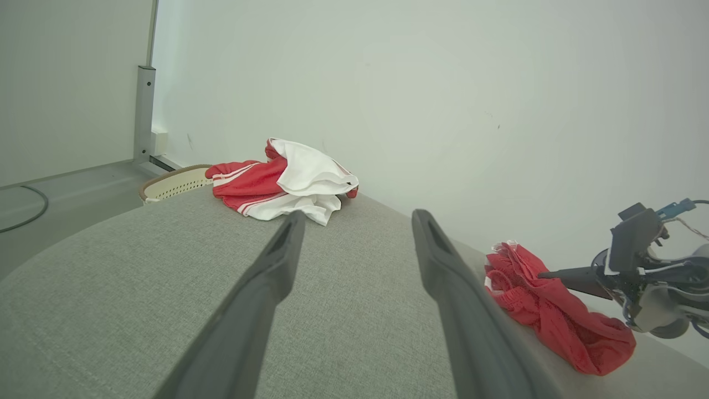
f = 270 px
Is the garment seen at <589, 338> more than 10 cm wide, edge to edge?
no
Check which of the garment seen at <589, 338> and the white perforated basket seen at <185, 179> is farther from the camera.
white perforated basket
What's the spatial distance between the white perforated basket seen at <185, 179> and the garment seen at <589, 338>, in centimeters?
95.5
